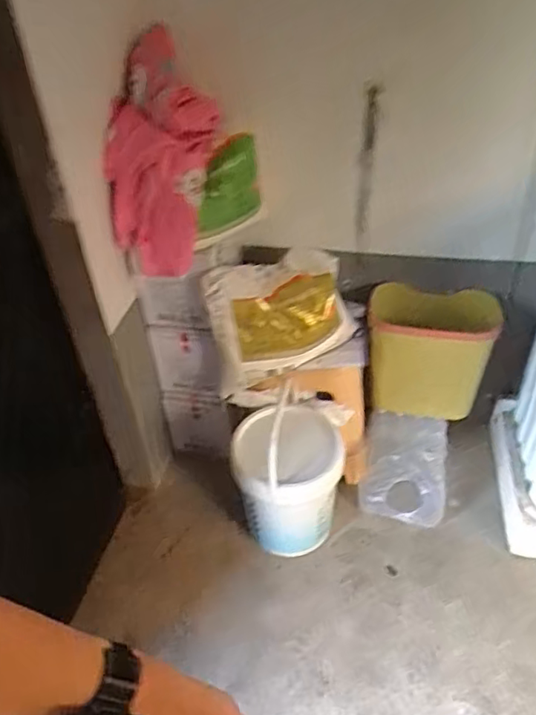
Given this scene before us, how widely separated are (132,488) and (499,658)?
1.148 metres

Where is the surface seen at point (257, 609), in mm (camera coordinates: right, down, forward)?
(-30, 704, 1594)

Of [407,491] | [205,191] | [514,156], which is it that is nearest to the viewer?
[205,191]

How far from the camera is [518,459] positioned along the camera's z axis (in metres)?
1.718

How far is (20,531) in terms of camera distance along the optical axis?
1737mm

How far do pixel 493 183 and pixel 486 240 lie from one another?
0.629 feet

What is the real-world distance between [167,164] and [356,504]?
1118 millimetres

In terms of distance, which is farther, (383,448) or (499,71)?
(383,448)

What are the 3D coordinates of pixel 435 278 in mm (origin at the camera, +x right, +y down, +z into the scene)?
(493, -231, 1710)

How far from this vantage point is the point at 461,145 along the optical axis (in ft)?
4.988

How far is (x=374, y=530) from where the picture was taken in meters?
1.760

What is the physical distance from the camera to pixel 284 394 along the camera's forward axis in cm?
163.7

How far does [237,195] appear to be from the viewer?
4.572 feet

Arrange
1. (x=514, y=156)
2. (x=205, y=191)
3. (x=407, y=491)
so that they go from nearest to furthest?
(x=205, y=191) < (x=514, y=156) < (x=407, y=491)

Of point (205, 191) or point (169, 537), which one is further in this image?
point (169, 537)

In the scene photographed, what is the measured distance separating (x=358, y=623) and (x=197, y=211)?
3.813ft

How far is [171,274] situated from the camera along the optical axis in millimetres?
1528

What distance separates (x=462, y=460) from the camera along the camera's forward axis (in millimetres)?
1971

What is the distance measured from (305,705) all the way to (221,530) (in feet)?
1.805

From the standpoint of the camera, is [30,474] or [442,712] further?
[30,474]

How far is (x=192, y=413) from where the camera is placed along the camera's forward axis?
1.891 m

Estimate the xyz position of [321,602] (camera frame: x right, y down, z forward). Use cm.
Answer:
(15.1, 68.7, 160.5)

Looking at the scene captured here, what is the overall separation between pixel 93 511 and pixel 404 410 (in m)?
1.020
